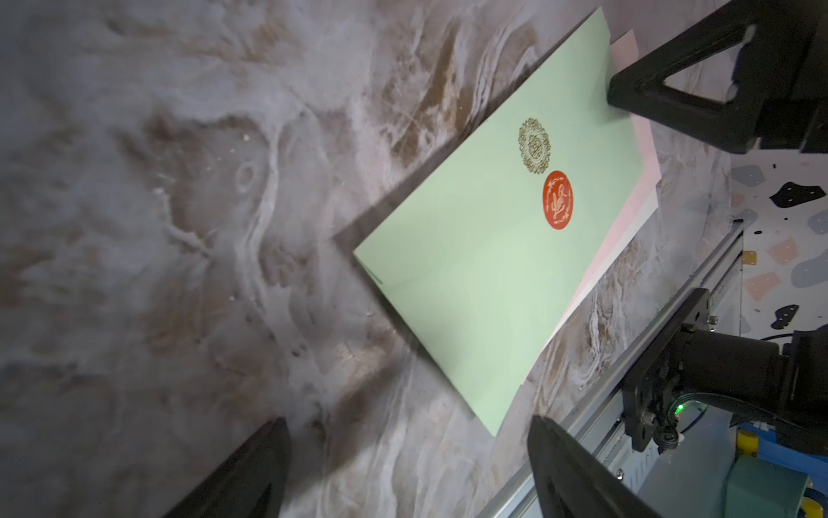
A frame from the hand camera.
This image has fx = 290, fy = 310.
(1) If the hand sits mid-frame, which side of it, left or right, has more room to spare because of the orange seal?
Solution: left
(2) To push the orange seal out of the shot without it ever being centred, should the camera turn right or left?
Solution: left
